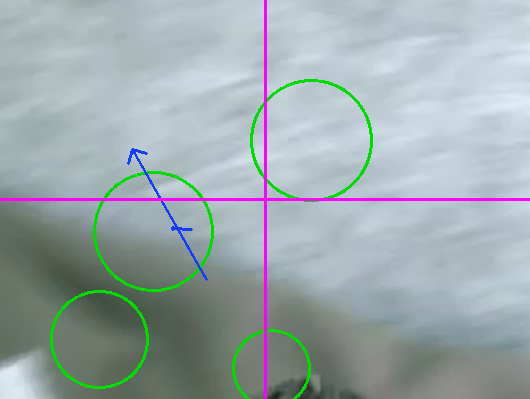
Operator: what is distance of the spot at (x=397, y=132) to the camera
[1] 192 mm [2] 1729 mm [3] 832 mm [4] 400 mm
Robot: [1]
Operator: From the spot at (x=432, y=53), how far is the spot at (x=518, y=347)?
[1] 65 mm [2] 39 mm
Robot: [1]
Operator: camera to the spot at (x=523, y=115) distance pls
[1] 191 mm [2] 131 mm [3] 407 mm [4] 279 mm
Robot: [1]
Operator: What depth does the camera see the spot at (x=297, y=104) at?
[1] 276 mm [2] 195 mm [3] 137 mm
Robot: [2]
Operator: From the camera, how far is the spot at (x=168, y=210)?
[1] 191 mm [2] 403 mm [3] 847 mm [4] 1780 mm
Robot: [1]
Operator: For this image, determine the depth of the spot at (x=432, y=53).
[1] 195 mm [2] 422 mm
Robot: [1]
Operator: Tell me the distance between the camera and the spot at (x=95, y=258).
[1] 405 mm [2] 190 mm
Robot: [2]
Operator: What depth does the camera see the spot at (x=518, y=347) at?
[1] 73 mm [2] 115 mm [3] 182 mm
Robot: [3]
